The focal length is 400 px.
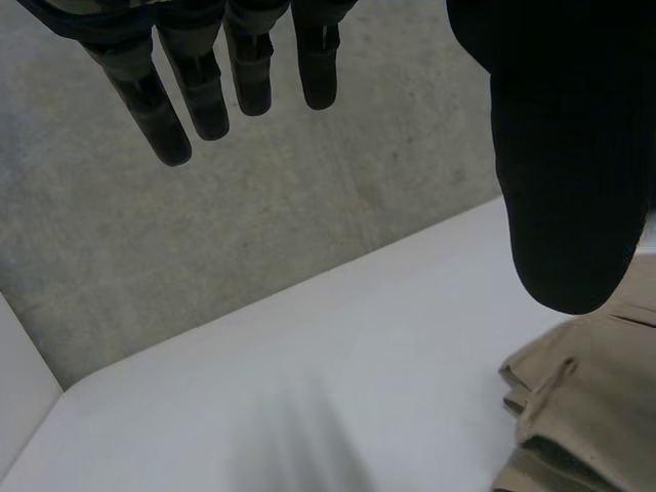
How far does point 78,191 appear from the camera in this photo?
1.982 ft

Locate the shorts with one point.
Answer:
[574, 411]

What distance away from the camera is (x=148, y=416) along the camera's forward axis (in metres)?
0.472

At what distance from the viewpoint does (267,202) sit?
68.1cm

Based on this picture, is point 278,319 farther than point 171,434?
Yes

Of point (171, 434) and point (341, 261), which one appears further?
point (341, 261)

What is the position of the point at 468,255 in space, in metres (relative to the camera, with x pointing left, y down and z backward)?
(-0.199, 0.009, -0.572)

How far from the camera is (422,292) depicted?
52.0 cm

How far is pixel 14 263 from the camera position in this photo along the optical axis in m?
0.600

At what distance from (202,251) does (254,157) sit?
17.9cm

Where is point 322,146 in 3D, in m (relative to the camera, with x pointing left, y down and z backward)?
(0.011, -0.177, -0.688)

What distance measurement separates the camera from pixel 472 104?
2.449ft

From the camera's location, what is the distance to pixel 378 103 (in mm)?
700

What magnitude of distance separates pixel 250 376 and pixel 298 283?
260 millimetres

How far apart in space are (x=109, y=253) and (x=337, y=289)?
1.197 feet

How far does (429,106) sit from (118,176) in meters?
0.539

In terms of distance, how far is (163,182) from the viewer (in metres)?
0.633
